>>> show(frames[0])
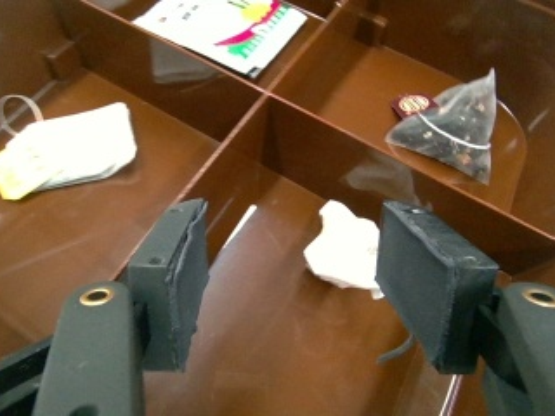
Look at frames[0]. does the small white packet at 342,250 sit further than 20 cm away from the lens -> no
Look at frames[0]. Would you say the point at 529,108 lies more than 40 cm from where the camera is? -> no
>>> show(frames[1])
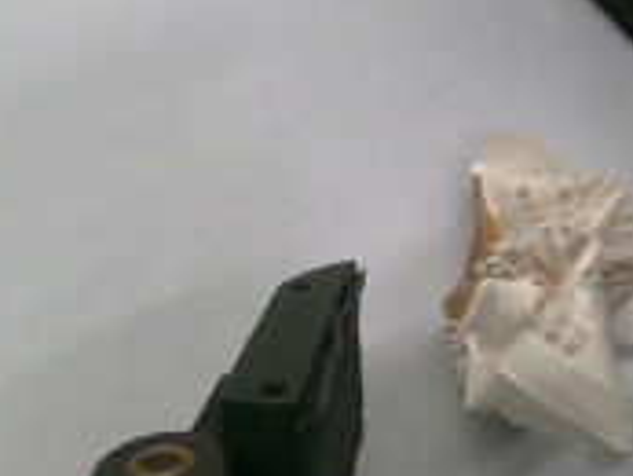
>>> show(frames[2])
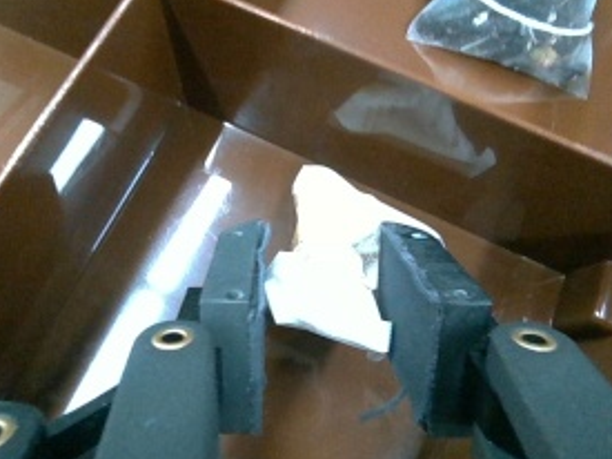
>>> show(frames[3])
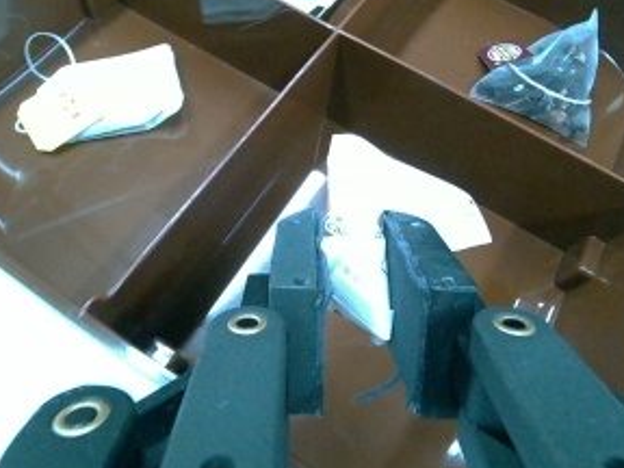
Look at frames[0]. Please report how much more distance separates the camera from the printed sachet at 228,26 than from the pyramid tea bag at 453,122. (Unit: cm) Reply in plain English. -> From the viewpoint, the printed sachet at 228,26 is farther than the pyramid tea bag at 453,122 by approximately 3.8 cm.
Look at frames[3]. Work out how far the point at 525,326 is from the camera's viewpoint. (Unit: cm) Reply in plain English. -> The distance between the lens and the point at 525,326 is 7.0 cm.
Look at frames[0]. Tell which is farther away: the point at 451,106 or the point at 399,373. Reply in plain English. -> Of the point at 451,106 and the point at 399,373, the more distant from the viewpoint is the point at 451,106.
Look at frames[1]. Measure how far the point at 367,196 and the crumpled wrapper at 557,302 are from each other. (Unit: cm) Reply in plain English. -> In the real scene, the point at 367,196 and the crumpled wrapper at 557,302 are separated by 4.7 cm, point to point.
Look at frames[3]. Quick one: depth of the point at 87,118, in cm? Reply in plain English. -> The depth of the point at 87,118 is 18.9 cm.
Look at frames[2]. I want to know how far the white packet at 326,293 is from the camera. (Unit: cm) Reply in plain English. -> The white packet at 326,293 has a depth from the camera of 8.5 cm.
